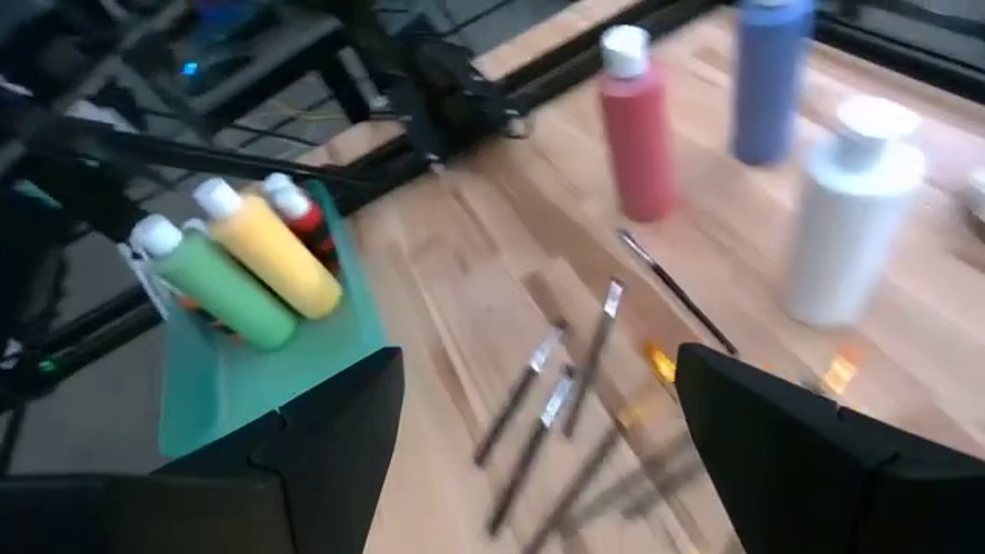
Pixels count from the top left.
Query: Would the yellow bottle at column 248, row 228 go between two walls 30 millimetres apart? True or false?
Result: False
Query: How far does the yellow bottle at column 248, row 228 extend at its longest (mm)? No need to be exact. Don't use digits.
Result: One hundred sixty-five millimetres
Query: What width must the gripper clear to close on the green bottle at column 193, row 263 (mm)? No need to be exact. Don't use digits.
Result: Forty-seven millimetres
